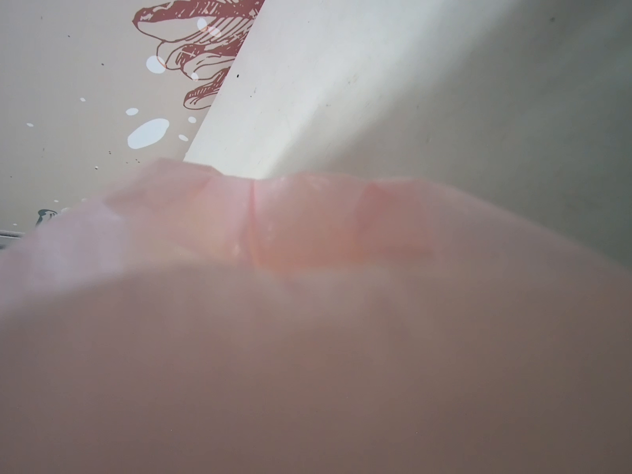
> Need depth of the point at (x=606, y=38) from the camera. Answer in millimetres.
78 mm.
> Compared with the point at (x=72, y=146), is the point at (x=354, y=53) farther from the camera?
No.
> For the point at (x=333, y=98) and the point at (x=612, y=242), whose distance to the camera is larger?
The point at (x=333, y=98).
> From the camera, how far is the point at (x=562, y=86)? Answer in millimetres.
84 mm.
